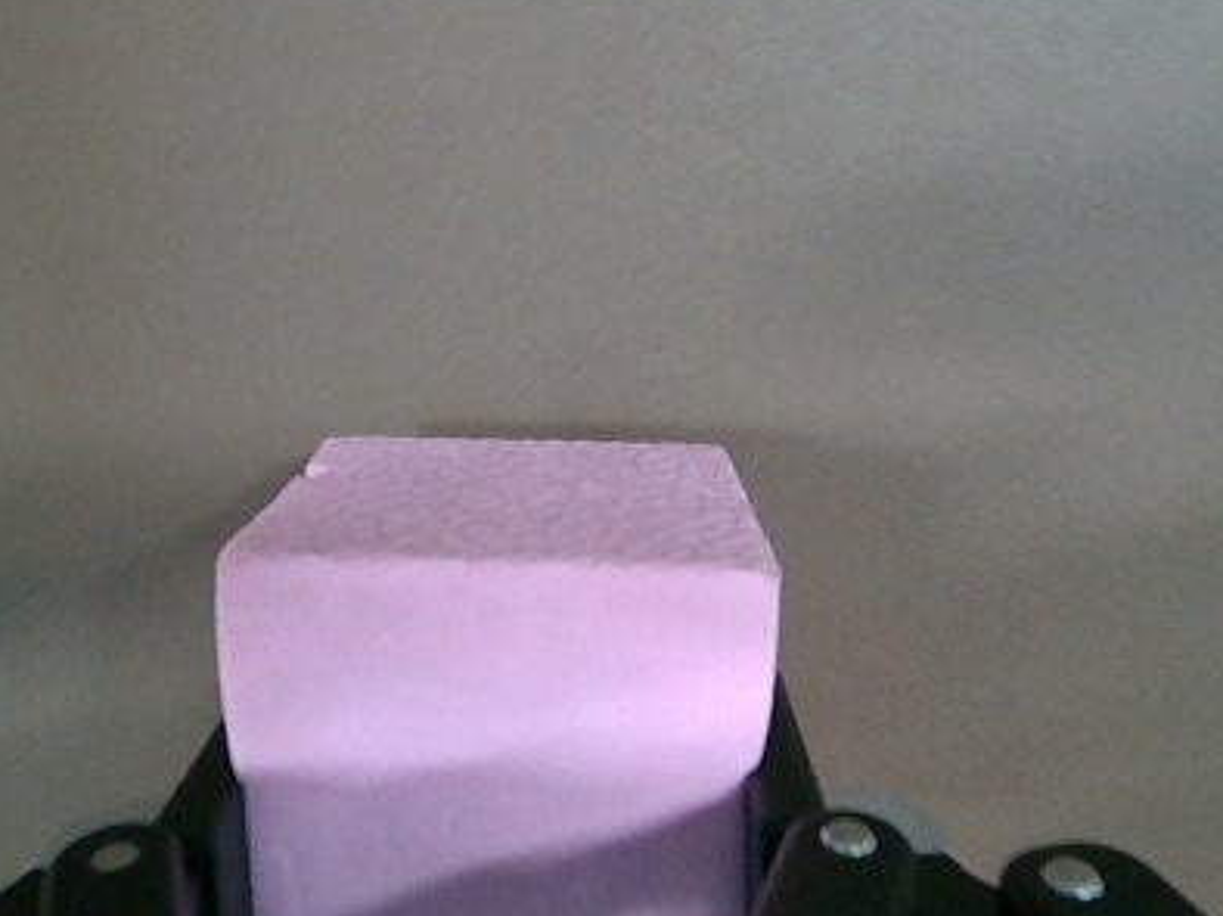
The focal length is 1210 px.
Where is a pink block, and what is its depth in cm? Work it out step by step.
Pixel: (501, 650)
Edge pixels: (228, 731), (765, 731)
Size in pixels = 765 − 228 = 537 px
Real size ≈ 5.5 cm
Distance from the camera = focal length × real size ÷ size in pixels = 1210 × 5.5 ÷ 537 = 12.4 cm
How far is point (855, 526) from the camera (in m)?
0.201
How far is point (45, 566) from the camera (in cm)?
20.3
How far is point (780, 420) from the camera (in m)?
0.200
